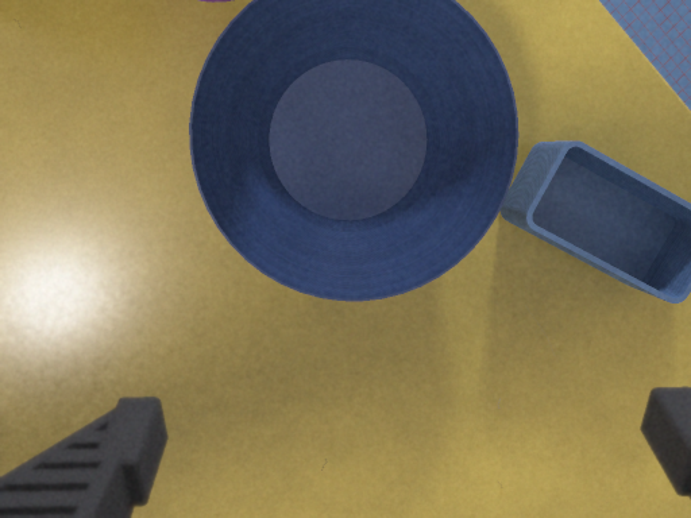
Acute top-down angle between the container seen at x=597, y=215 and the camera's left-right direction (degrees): 28
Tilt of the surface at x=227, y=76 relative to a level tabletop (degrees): 55
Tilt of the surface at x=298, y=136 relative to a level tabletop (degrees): 0
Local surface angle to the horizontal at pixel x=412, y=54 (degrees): 54
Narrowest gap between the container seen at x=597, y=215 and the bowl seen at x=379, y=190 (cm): 1.9
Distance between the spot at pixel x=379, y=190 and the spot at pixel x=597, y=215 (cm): 10.9
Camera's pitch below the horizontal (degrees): 79
